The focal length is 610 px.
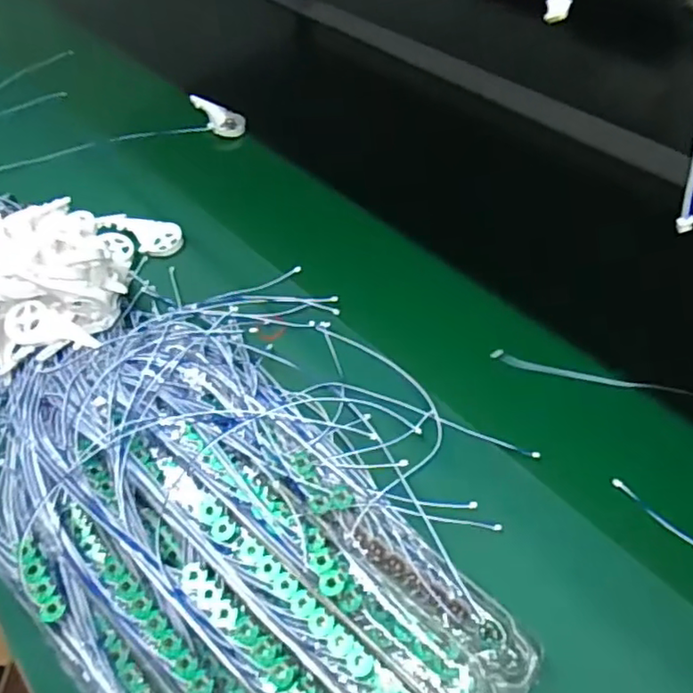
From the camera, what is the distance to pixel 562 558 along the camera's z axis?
18.19 inches

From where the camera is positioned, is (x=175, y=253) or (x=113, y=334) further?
(x=175, y=253)

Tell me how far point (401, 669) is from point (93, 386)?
13.15 inches

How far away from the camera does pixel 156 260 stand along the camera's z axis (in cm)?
69.9

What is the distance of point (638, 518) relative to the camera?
19.41 inches

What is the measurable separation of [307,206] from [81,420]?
1.179 ft

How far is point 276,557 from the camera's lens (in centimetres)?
44.9

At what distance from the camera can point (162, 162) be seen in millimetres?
833

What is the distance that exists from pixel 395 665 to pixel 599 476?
229 millimetres

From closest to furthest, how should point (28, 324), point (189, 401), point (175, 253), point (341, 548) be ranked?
point (341, 548), point (189, 401), point (28, 324), point (175, 253)

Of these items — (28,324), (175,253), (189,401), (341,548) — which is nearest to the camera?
(341,548)

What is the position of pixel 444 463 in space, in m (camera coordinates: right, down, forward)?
(0.081, 0.096, 0.501)

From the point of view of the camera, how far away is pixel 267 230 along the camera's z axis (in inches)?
27.99

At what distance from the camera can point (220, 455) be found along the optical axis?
1.602 feet

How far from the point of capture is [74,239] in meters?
0.650

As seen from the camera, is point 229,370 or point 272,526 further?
point 229,370

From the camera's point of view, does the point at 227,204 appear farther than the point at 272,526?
Yes

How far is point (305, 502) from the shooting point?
1.515 ft

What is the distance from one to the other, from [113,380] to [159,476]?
3.84 inches

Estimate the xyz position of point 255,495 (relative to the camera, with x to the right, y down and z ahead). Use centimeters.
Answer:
(-7.1, 11.5, 47.3)

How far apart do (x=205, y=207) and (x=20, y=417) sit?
333 mm

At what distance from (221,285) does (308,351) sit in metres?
0.143

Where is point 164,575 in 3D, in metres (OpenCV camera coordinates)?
(-0.129, 0.162, 0.433)
